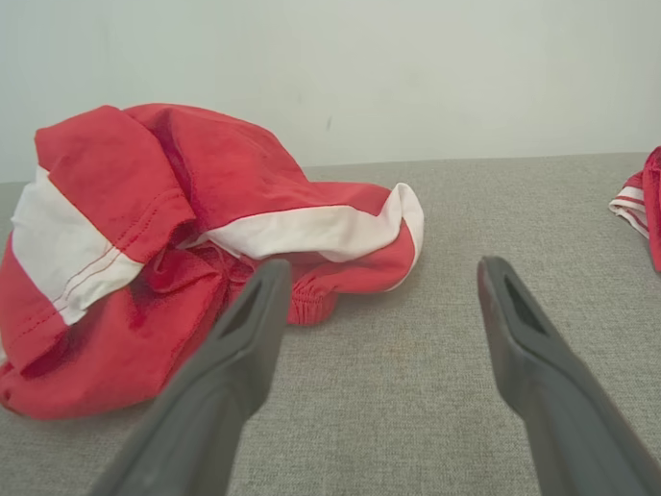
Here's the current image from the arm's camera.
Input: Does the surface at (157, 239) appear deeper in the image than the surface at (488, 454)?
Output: yes
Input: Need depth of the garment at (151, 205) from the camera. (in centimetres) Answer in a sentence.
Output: The camera sees the garment at (151, 205) at a depth of 23.2 cm.
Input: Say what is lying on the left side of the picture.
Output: It is a crumpled red and white piece of fabric, apparently a garment.
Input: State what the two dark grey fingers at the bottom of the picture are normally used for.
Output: They are used for gripping and picking up objects.
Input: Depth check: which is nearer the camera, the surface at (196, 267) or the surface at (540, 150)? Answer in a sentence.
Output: The surface at (196, 267) and the surface at (540, 150) differ in depth, and the closer of them is the surface at (196, 267).
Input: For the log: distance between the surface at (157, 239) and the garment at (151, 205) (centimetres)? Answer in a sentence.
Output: Between the surface at (157, 239) and the garment at (151, 205), the distance is 1.7 cm.
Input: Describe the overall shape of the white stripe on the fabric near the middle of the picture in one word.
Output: Curved
